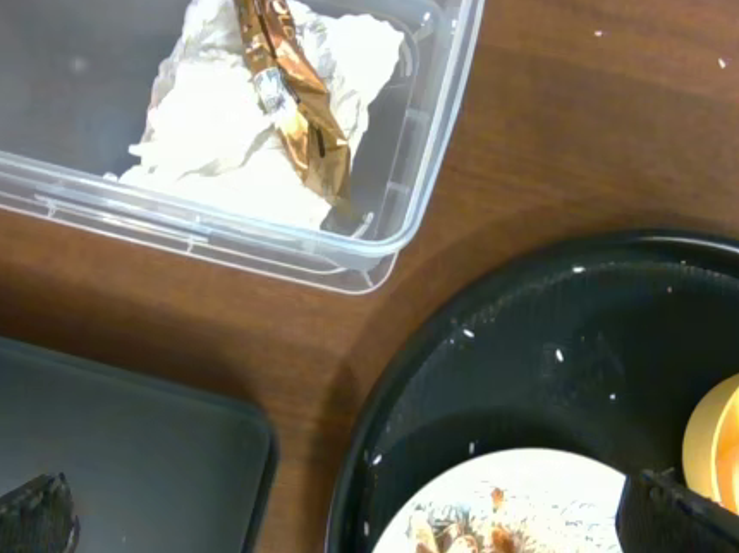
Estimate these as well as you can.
[request] For a grab at the centre of this view, which way should the robot correct to get the round speckled tray located at (569,359), left or right? Format: JSON
[reply] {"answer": "right"}
[request] Were the round speckled tray located at (569,359) exchanged with an item placed at the very middle of the picture, in which direction, right or left, would the round speckled tray located at (569,359) be carried? Format: JSON
[reply] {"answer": "left"}
